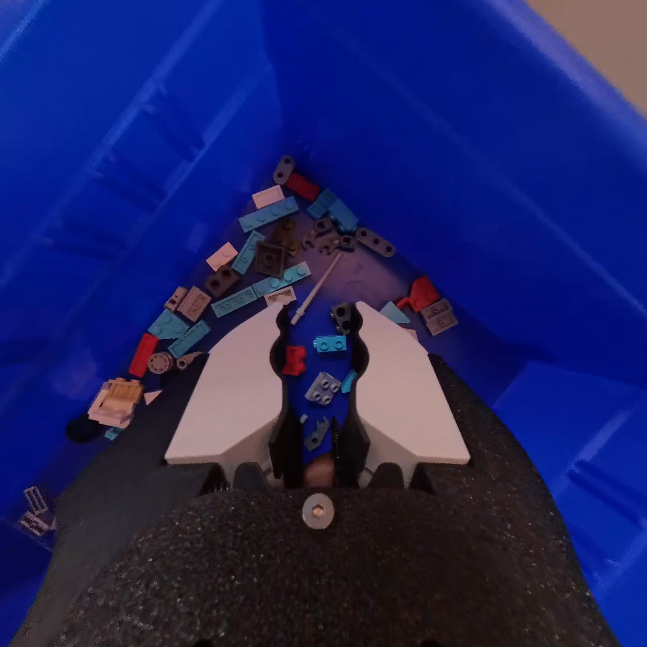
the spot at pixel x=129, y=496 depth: 55 millimetres
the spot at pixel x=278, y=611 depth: 39 millimetres
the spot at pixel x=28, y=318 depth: 87 millimetres
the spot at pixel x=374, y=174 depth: 112 millimetres
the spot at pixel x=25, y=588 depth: 141 millimetres
